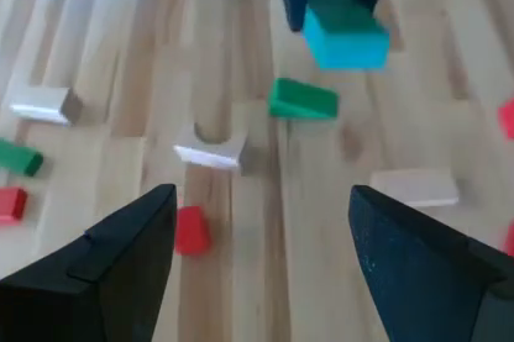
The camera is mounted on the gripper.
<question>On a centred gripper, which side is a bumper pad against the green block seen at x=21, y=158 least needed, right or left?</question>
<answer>right</answer>
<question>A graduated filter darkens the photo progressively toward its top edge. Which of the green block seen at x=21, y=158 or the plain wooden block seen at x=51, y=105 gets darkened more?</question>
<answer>the plain wooden block</answer>
